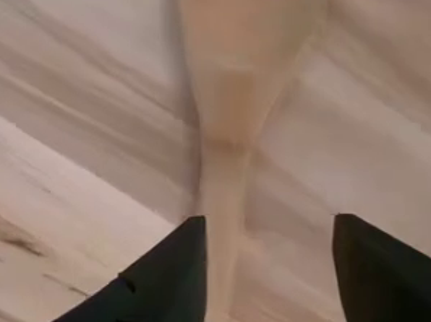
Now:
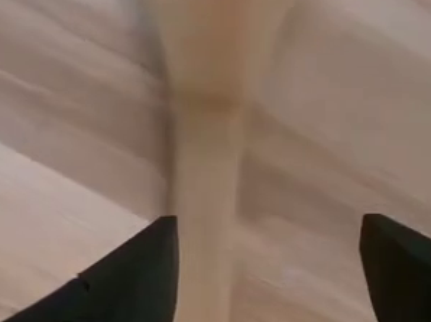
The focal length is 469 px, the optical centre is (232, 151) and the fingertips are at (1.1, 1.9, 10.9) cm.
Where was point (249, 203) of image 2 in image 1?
[251, 218]
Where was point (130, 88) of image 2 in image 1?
[175, 135]
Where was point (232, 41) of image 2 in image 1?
[246, 107]
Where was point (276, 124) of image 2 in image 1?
[272, 165]
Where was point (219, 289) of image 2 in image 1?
[224, 280]
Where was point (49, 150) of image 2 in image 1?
[113, 174]
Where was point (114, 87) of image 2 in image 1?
[163, 132]
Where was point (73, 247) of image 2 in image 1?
[119, 242]
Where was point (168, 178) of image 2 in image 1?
[195, 197]
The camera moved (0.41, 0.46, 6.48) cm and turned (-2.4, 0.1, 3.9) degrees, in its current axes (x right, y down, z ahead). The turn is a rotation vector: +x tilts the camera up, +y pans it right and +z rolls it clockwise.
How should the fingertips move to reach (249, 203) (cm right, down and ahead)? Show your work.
Match in image 1: (251, 218)
Lens distortion: small
With the camera's turn undone = (251, 218) rotated by (2.4, -0.1, -3.9) degrees = (254, 197)
Parallax in y = 197 − 203 = -6 px, too small to triangulate
Depth by eye ≈ 15.1 cm
Right of the camera = (x − centre x) × depth ÷ focal length = (249 − 232) × 15.1 ÷ 469 = 0.5 cm
Down from the camera = (y − centre y) × depth ÷ focal length = (203 − 151) × 15.1 ÷ 469 = 1.7 cm
Offset = (right, down, depth) − fingertips = (0.5, 1.7, 15.1) − (1.1, 1.9, 10.9) = (-0.6, -0.2, 4.2) cm
Is that point where the fingertips would close? no
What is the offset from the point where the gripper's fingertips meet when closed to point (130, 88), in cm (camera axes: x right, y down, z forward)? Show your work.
Match in image 1: (175, 135)
Lens distortion: small
With the camera's turn undone = (175, 135) rotated by (2.4, -0.1, -3.9) degrees = (172, 119)
Parallax in x = 172 − 130 = 42 px
Pixels from centre = 172 − 232 = -60 px
Depth = (focal length × move right − pixels from centre × move ahead) ÷ parallax = (469 × 0.41 − (-60) × 6.48) ÷ 42 = (192.29 − (-388.8)) ÷ 42 = 581.09 ÷ 42 = 13.8 cm
Right of the camera = (x − centre x) × depth ÷ focal length = (130 − 232) × 13.8 ÷ 469 = -3.0 cm
Down from the camera = (y − centre y) × depth ÷ focal length = (88 − 151) × 13.8 ÷ 469 = -1.9 cm
Offset = (right, down, depth) − fingertips = (-3.0, -1.9, 13.8) − (1.1, 1.9, 10.9) = (-4.1, -3.8, 2.9) cm
Is that point where the fingertips would close? no
